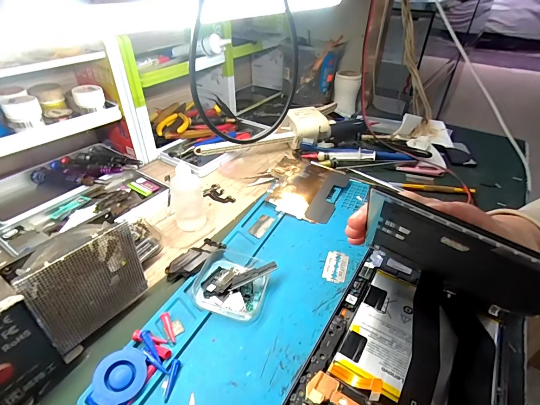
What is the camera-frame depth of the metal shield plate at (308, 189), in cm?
42.2
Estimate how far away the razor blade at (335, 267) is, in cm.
31.8
